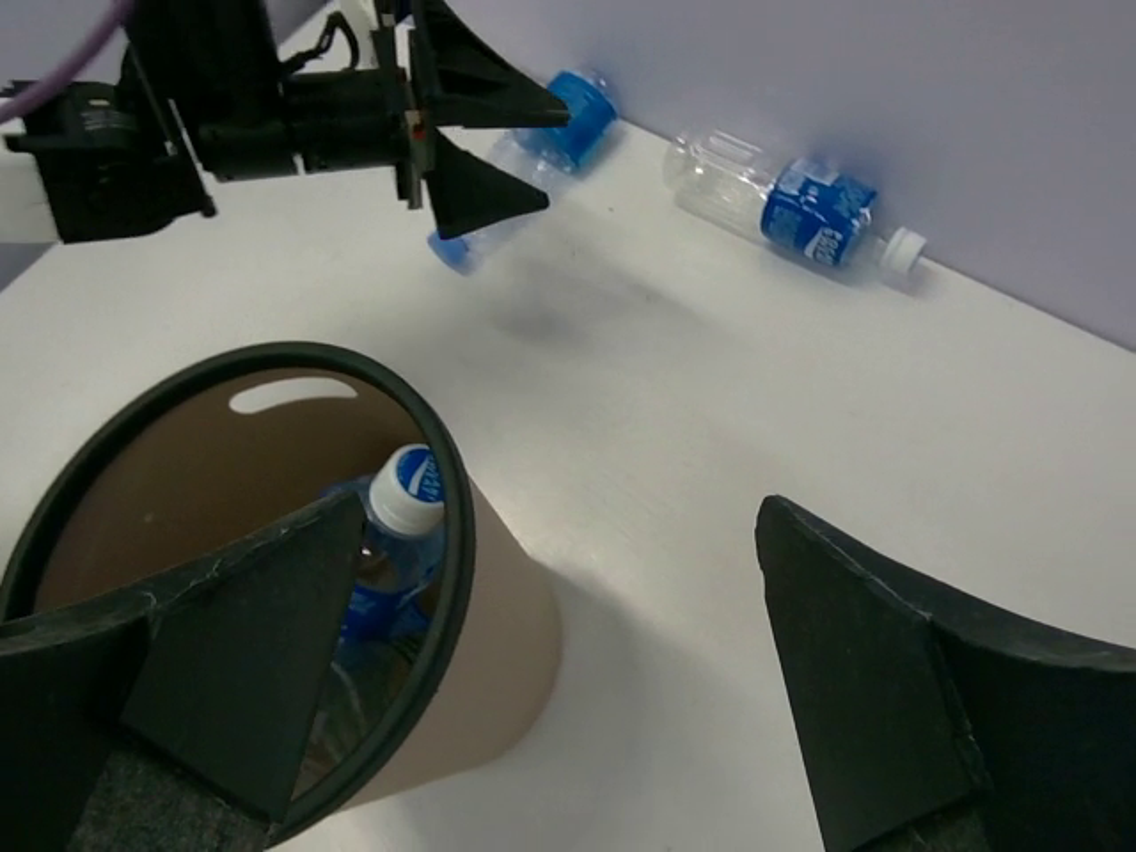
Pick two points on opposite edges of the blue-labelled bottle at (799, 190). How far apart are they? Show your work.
Physical span ≈ 6.5 cm
Endpoints: (779, 245), (810, 160)
Span in the image = √((810 - 779)² + (245 - 160)²) = 90 px
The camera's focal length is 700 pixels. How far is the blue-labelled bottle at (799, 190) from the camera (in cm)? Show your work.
Depth = focal length × physical span / span in the image = 700 × 6.5 / 90 = 50.6 cm
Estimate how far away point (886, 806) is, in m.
0.085
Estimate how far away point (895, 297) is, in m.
0.529
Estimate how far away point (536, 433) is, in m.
0.536
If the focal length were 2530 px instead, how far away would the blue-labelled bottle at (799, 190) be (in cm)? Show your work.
Depth = focal length × physical span / span in the image = 2530 × 6.5 / 90 = 182.7 cm
